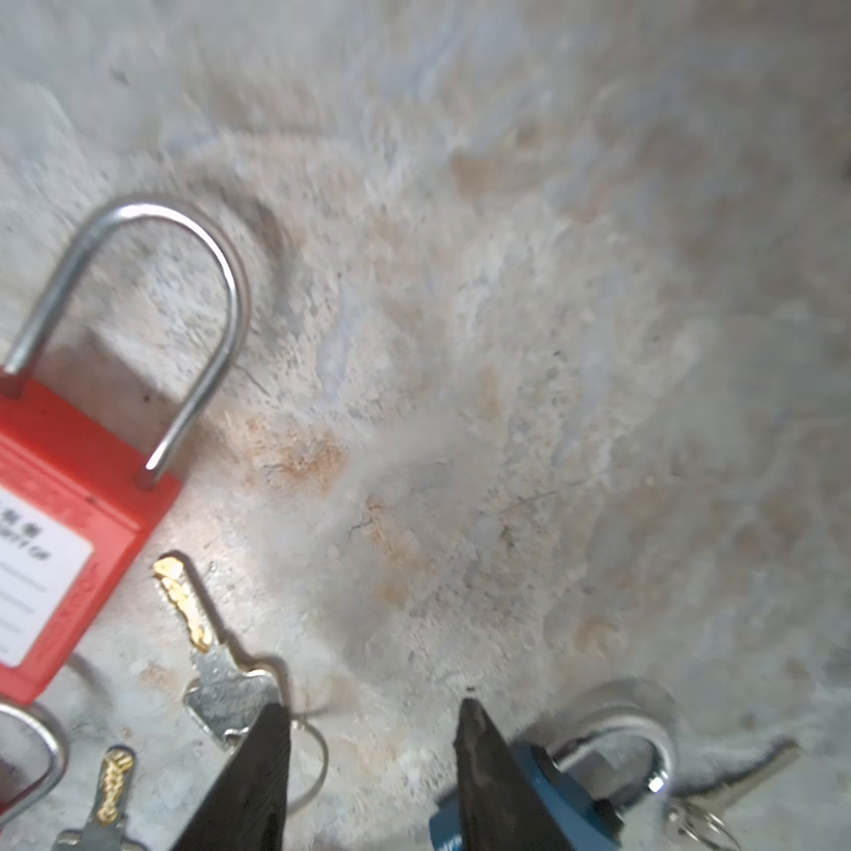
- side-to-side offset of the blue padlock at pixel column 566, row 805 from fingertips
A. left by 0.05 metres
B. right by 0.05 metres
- B
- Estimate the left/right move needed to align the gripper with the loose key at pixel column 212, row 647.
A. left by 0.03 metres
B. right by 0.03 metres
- A
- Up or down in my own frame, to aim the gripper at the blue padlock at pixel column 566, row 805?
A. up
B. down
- B
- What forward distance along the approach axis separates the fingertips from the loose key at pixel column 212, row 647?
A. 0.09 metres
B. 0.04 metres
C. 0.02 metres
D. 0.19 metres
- C
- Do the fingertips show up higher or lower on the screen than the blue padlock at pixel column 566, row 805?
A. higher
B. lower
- A
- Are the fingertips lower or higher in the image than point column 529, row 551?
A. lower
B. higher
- A
